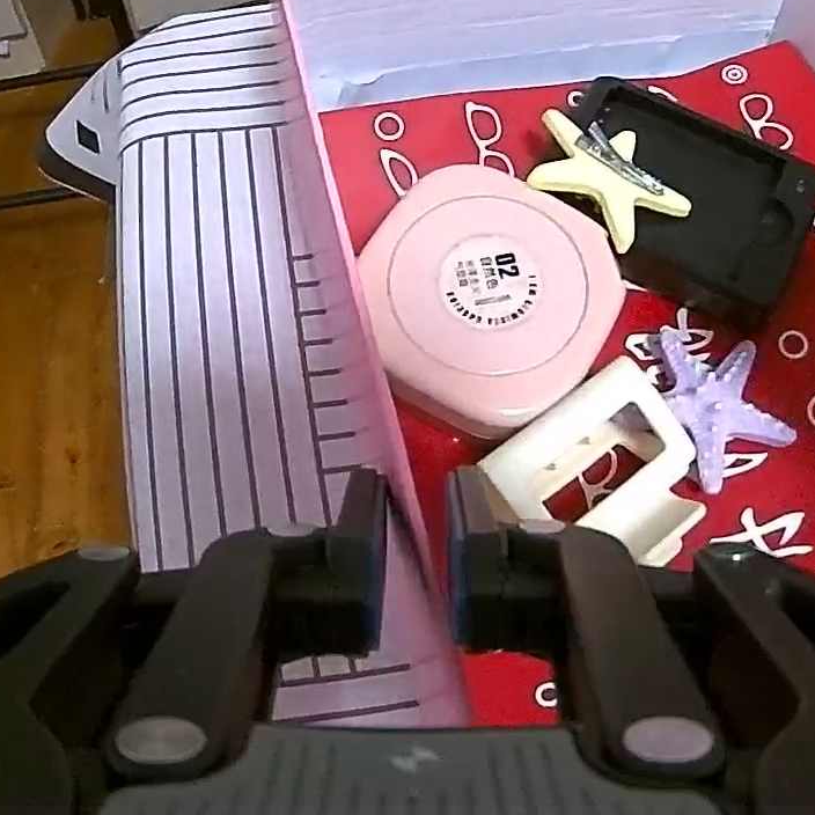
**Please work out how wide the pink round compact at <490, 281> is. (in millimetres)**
about 72 mm

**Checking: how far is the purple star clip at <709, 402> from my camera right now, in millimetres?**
about 240 mm

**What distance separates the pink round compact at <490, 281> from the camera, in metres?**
about 0.243 m

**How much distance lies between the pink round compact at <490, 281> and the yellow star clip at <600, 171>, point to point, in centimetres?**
about 5.4 cm

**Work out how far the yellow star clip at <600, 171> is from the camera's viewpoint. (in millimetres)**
about 263 mm

